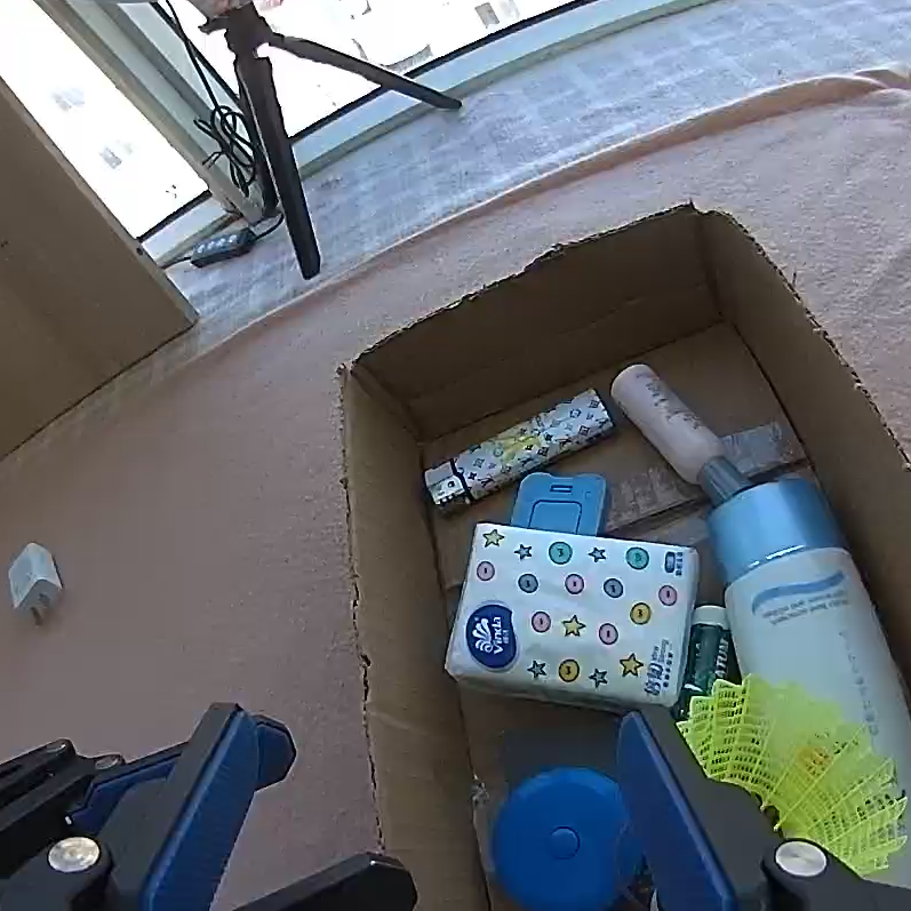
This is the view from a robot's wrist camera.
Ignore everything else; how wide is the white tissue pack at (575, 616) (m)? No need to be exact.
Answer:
The white tissue pack at (575, 616): about 0.07 m.
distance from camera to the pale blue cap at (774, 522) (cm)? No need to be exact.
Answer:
Somewhere near 21 cm.
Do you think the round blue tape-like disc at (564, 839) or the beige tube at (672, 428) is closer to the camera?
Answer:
Closer: the round blue tape-like disc
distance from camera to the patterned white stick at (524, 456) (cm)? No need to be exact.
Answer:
Approximately 28 cm.
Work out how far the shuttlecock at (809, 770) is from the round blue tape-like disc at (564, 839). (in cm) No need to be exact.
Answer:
Roughly 8 cm.
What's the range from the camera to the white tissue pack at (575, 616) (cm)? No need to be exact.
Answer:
The camera is 22 cm from the white tissue pack at (575, 616).
